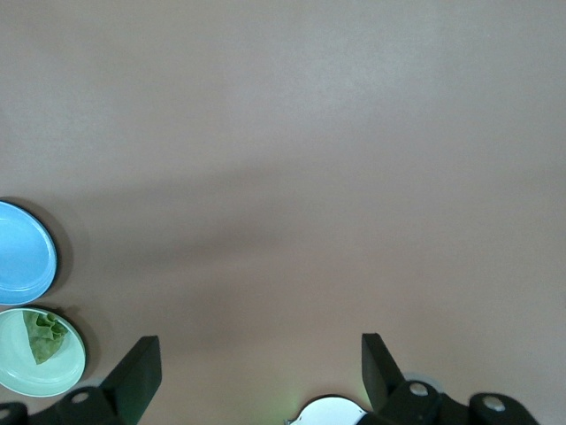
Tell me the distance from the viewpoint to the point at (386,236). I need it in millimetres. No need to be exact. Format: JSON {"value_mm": 604}
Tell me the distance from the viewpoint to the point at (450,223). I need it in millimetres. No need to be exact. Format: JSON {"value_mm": 596}
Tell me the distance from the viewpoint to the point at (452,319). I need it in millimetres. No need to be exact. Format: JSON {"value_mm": 647}
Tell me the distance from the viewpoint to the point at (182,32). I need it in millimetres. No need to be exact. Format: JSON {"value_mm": 520}
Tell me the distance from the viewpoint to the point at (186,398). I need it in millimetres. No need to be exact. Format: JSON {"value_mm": 703}
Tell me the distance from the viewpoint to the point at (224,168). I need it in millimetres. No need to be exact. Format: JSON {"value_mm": 575}
